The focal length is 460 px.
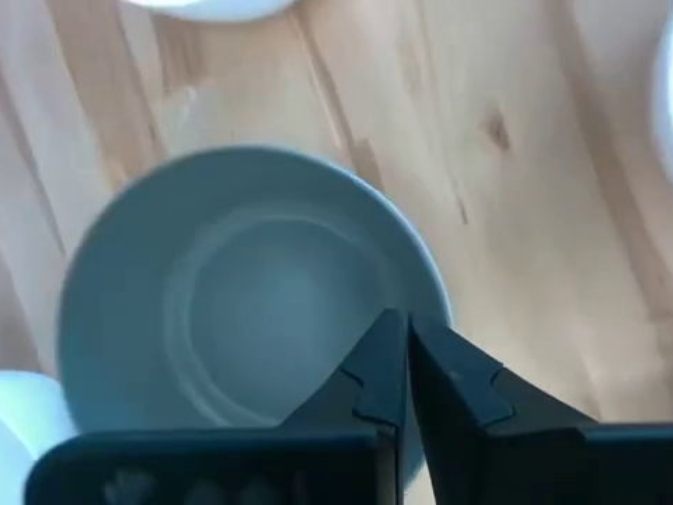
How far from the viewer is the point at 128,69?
0.875 feet

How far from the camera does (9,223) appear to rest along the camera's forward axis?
299mm

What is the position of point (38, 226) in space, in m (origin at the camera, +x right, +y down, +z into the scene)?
(-0.182, -0.016, 0.293)

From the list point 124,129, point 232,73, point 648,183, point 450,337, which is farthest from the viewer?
point 124,129

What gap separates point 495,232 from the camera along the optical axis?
216mm

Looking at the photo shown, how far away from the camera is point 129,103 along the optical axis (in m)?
0.27

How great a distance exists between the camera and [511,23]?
20.7cm

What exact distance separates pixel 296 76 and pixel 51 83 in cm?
15.5

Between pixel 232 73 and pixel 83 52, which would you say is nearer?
pixel 232 73

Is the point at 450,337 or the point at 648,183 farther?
the point at 648,183

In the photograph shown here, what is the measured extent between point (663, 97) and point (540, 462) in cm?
15.5

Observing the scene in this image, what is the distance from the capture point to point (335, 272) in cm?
20.3

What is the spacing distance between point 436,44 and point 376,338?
0.591ft

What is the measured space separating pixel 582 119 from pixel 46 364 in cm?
33.7

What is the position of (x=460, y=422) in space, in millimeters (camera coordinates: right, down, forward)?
(19, 26, 68)

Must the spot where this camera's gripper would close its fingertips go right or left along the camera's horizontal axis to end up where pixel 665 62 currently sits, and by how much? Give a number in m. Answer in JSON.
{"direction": "right", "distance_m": 0.090}

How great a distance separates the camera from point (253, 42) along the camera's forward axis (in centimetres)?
24.4

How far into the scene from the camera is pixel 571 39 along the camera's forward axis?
0.20 metres

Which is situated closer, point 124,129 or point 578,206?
point 578,206

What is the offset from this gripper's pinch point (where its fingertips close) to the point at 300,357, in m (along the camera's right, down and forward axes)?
(-0.035, 0.029, 0.101)

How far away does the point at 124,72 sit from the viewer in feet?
0.88

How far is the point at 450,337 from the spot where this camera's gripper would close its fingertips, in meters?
0.02

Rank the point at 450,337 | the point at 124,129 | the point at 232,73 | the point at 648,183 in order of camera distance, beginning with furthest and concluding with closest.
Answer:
the point at 124,129, the point at 232,73, the point at 648,183, the point at 450,337

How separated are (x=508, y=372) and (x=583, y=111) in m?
0.18

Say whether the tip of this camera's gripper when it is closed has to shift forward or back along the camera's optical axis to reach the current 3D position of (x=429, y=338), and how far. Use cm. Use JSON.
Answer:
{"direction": "back", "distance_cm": 2.0}

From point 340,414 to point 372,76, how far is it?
0.20 m

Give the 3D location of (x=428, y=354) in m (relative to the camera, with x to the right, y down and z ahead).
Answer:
(0.017, 0.019, 0.083)
